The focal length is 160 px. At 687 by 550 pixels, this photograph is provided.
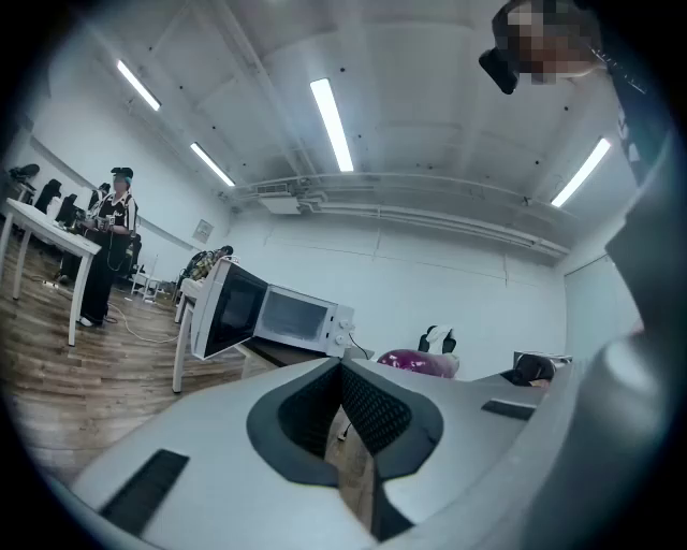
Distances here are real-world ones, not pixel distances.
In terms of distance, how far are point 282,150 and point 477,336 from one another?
446.7 cm

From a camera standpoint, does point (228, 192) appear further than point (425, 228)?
Yes

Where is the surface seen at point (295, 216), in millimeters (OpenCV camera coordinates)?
(-1129, -1373, 3591)

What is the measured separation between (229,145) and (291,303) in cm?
389.2

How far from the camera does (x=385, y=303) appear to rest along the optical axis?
2558 millimetres

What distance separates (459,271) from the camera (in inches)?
94.71

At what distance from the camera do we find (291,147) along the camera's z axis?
2394 mm

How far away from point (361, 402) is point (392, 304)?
260.1 centimetres

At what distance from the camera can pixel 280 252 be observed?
11.032ft

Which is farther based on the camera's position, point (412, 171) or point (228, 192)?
point (228, 192)

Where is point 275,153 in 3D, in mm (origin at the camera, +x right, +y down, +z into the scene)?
(-1328, -2365, 2567)

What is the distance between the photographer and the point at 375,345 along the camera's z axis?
238.9cm

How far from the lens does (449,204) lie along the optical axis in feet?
8.178

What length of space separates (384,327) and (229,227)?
502.4 cm

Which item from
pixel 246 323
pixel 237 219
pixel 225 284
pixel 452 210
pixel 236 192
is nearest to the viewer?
pixel 225 284

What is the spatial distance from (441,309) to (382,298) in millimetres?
970

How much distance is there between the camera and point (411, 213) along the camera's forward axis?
2392 mm

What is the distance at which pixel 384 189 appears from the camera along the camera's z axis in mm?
2732

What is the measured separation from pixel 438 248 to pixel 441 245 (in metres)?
0.096

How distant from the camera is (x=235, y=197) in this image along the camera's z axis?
11.646 ft

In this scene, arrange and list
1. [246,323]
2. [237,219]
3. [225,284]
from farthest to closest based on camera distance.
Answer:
[237,219] → [246,323] → [225,284]

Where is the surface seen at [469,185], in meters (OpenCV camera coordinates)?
(2.153, -1.540, 2.156)
